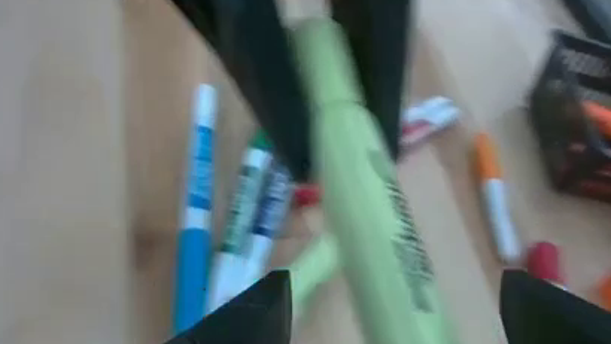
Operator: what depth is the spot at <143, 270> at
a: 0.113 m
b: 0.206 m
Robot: b: 0.206 m
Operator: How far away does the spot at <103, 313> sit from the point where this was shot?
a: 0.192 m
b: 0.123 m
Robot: a: 0.192 m
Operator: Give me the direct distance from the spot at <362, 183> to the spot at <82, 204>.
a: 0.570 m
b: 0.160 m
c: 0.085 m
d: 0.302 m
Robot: b: 0.160 m
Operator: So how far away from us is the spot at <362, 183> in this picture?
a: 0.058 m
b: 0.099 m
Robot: b: 0.099 m
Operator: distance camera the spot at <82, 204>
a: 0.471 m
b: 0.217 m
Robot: b: 0.217 m
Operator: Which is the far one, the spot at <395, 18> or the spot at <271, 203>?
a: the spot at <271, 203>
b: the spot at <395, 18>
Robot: a: the spot at <271, 203>
